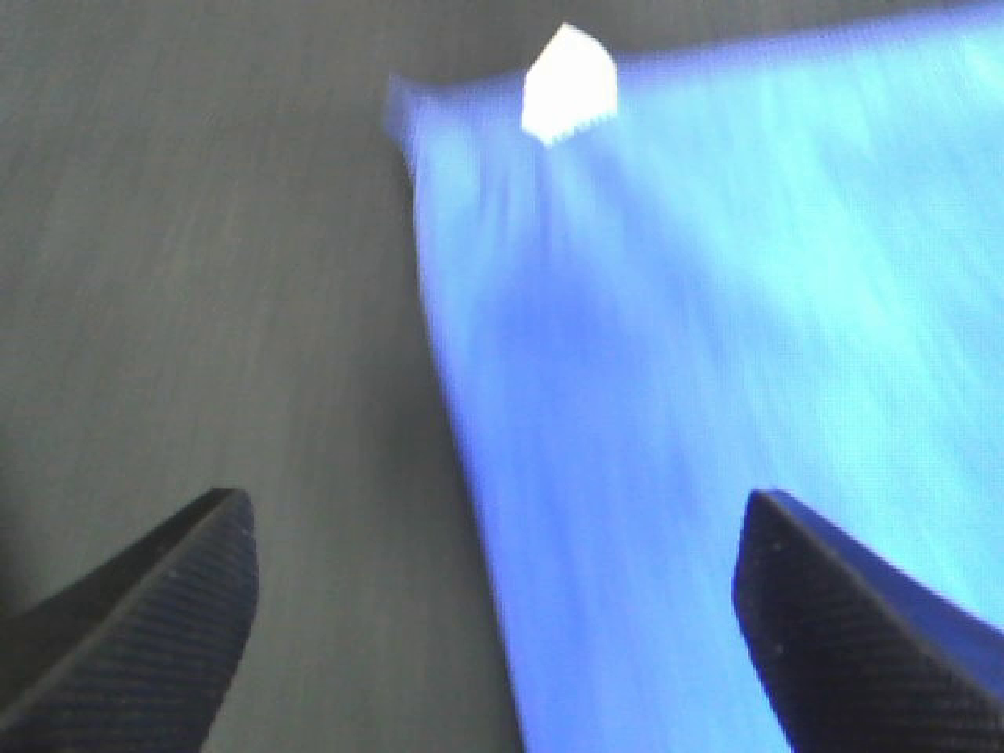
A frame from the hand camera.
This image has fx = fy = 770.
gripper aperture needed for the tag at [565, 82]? From the image, the width of the tag at [565, 82] is estimated at 1.3 inches.
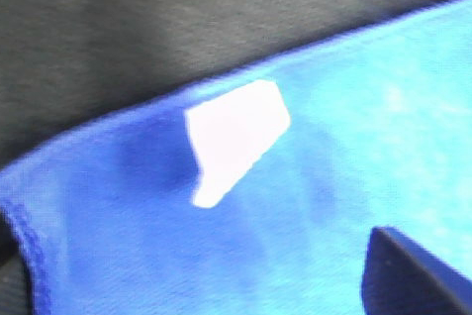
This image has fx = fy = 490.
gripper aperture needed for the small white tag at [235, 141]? From the image, the width of the small white tag at [235, 141] is estimated at 1.2 inches.
